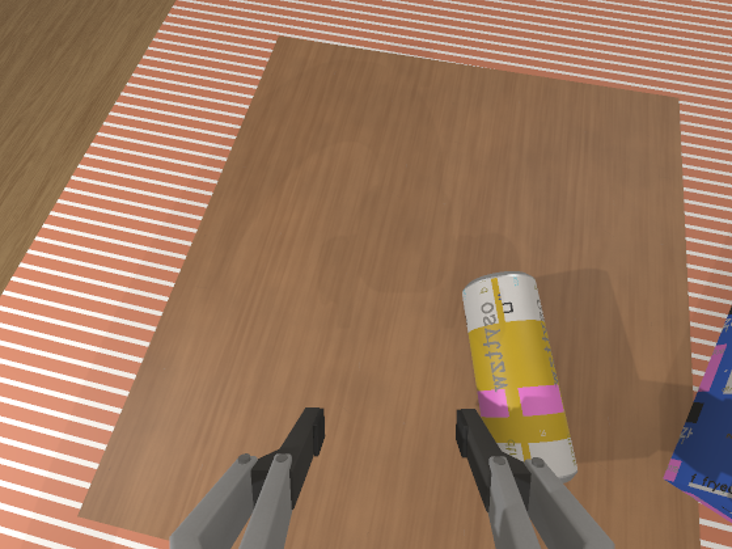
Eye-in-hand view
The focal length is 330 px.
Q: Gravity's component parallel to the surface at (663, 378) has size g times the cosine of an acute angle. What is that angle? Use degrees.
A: 90 deg
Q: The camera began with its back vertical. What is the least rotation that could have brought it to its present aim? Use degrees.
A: 68 deg
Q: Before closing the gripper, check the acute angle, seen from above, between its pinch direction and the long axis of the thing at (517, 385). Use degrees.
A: 85 deg
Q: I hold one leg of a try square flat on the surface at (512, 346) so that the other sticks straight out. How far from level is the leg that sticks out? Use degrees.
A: 74 deg
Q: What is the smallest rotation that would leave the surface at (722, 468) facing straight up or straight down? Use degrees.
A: 90 deg
